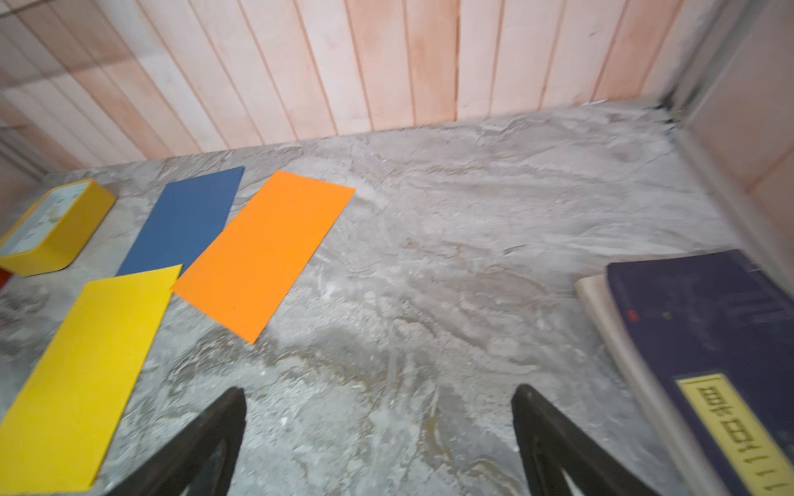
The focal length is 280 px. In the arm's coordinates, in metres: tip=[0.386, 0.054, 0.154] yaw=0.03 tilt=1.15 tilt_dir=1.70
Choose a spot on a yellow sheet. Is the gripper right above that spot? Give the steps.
Yellow sheet: pixel (64, 414)
Spot straight below the gripper: (425, 444)
Gap right in the picture ≈ -0.358 m
Gap up in the picture ≈ 0.025 m
Picture right, in the arm's axes = (cos(yaw), sin(yaw)) = (cos(0.03), sin(0.03)) = (1.000, 0.030)
Picture up, in the arm's axes = (-sin(yaw), cos(yaw)) = (-0.030, 1.000)
Move = gap right × picture right + gap up × picture up = -0.358 × (1.000, 0.030) + 0.025 × (-0.030, 1.000) = (-0.359, 0.014) m
Goal = tip + move = (0.386, 0.054) + (-0.359, 0.014) = (0.027, 0.068) m
Distance to move = √((-0.359)² + 0.014²) = 0.359 m
Lined up (within 0.02 m)? 0.359 ≥ 0.02, so no
